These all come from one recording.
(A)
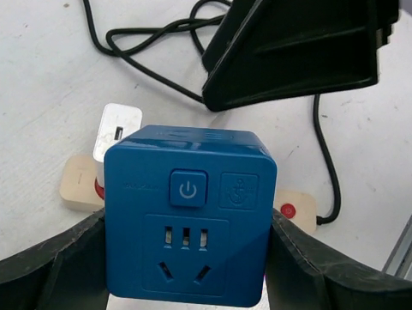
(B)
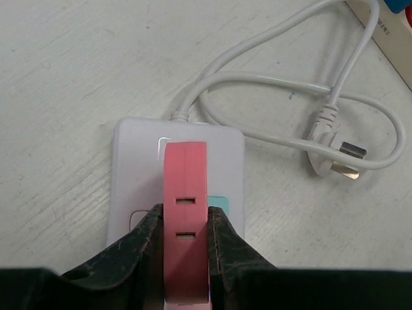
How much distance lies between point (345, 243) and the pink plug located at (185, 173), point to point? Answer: 17.4 centimetres.
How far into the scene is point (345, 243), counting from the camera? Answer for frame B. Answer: 24.7 centimetres.
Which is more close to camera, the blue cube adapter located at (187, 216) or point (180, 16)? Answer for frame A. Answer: The blue cube adapter located at (187, 216).
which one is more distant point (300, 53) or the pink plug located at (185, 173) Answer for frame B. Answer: Point (300, 53).
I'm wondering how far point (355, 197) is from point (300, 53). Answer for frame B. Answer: 12.1 centimetres.
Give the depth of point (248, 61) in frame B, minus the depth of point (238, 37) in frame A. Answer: 10.0 centimetres.
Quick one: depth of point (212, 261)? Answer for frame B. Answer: 8.4 centimetres.
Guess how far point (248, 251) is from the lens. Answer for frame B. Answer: 9.1 centimetres.
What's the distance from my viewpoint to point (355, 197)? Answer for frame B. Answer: 25.7 centimetres.
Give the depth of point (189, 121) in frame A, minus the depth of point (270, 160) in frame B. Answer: 14.3 centimetres.
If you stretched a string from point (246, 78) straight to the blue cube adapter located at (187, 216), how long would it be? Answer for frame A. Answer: 8.1 centimetres.
